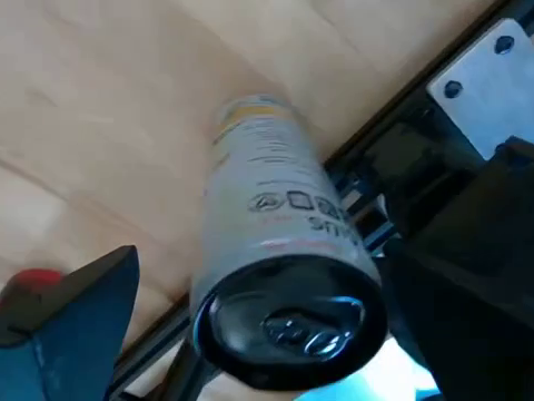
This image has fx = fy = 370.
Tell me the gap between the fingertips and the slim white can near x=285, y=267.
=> 0.7in
